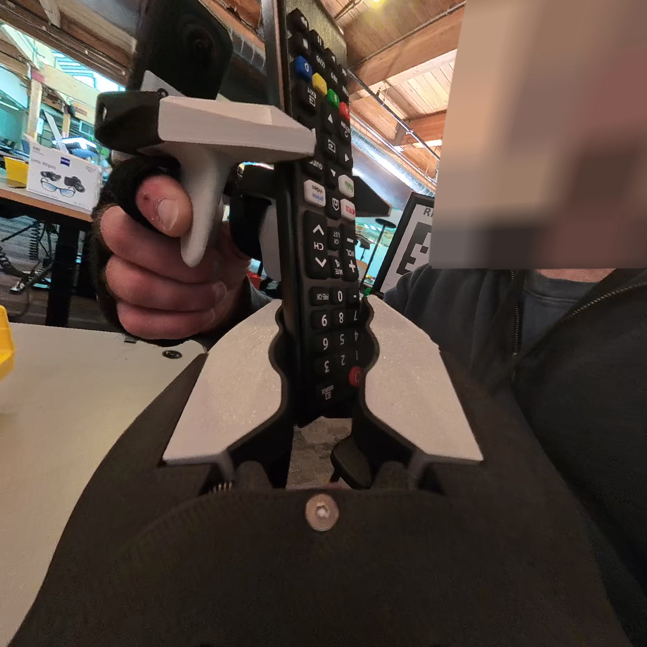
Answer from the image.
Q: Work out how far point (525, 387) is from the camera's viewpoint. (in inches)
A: The distance between the lens and point (525, 387) is 9.7 inches.
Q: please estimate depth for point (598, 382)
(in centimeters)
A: Along the camera's viewing axis, point (598, 382) is 20.4 centimeters out.
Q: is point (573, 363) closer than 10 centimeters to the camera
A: no
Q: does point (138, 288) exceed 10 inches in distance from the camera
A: no
